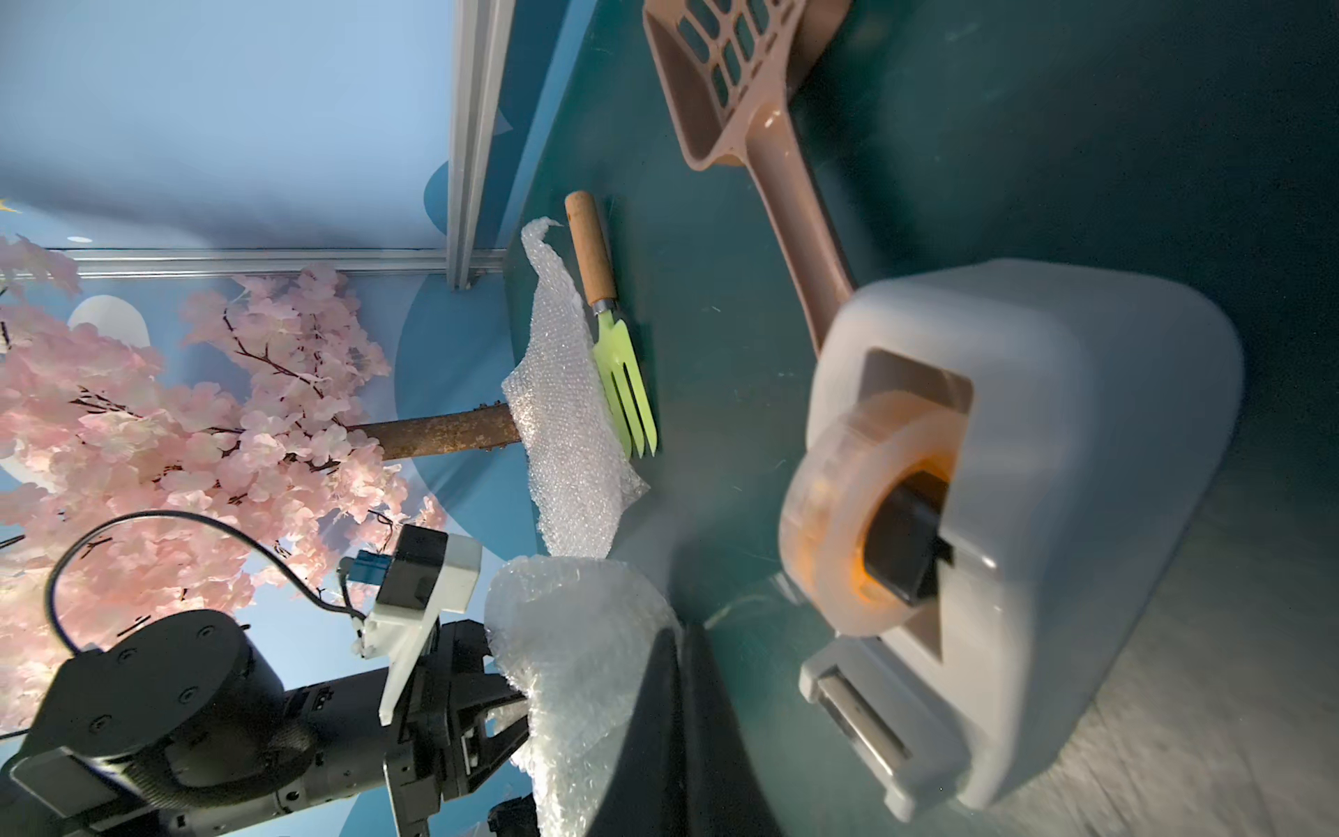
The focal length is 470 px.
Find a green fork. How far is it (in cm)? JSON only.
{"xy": [616, 358], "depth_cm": 33.8}
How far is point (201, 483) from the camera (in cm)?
52.9
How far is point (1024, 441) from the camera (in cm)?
7.5
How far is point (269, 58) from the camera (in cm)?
40.9
